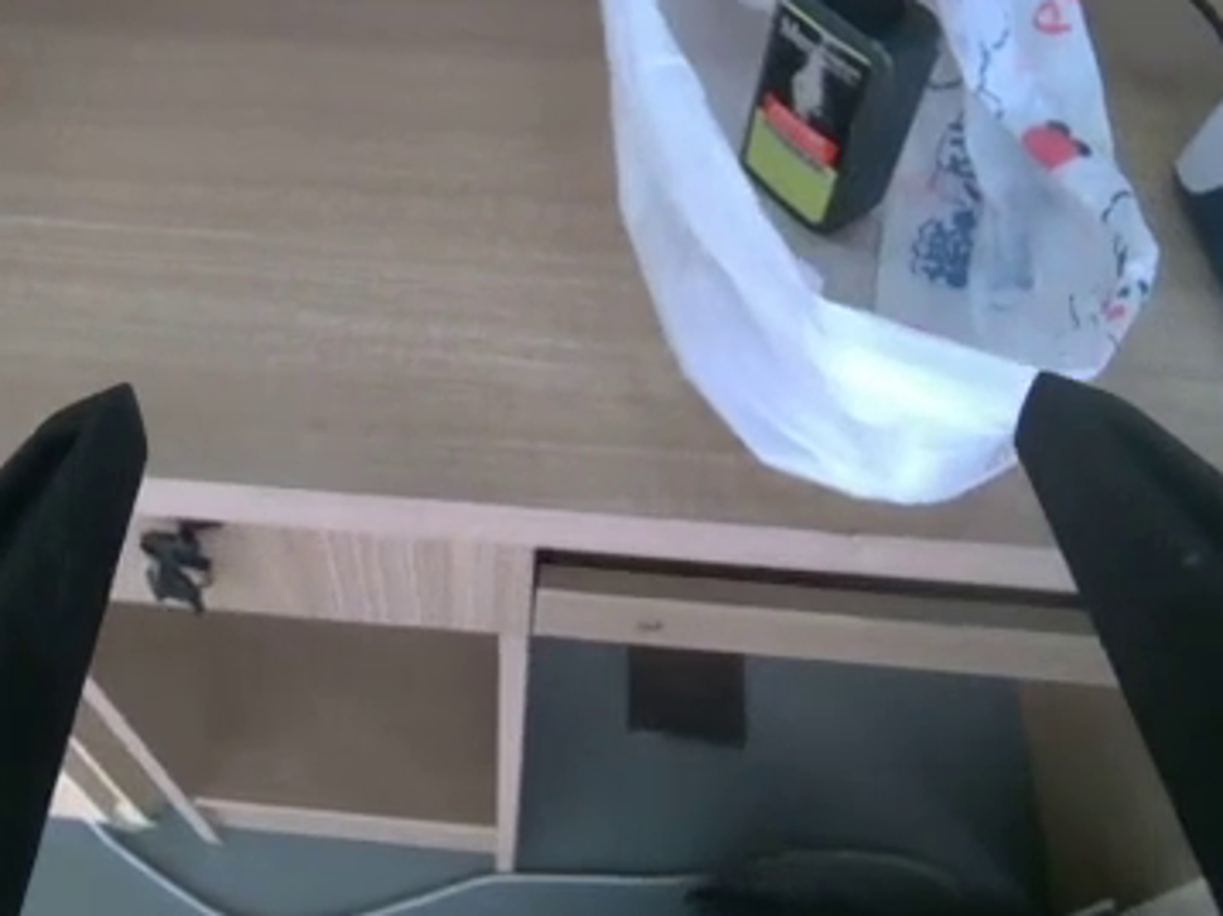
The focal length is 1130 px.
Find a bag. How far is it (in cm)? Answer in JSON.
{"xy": [879, 346], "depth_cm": 34.4}
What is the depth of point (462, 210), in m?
0.503
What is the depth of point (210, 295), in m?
0.473
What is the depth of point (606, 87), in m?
0.553
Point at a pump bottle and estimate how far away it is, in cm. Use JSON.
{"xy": [842, 70], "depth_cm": 43.3}
